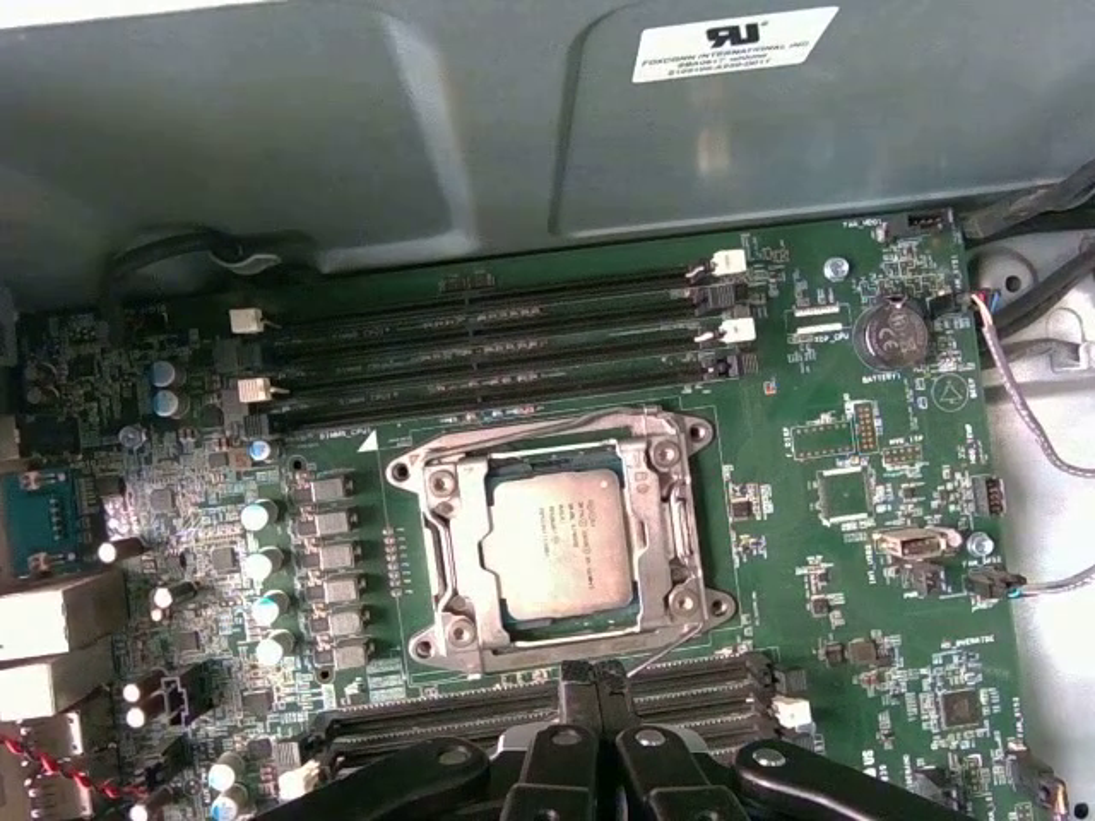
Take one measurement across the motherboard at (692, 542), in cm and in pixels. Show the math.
Physical size ≈ 27.9 cm
Endpoints: (125, 598), (1004, 512)
Size in pixels = √((1004 - 125)² + (598 - 512)²) = 883 px
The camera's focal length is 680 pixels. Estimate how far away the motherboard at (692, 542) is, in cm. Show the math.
Distance = focal length · physical size / size in pixels = 680 · 27.9 / 883 = 21.5 cm
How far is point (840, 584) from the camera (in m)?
0.217
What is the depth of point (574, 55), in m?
0.107
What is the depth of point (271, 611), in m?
0.202
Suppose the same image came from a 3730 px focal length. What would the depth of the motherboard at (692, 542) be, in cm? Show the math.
Distance = focal length · physical size / size in pixels = 3730 · 27.9 / 883 = 117.9 cm
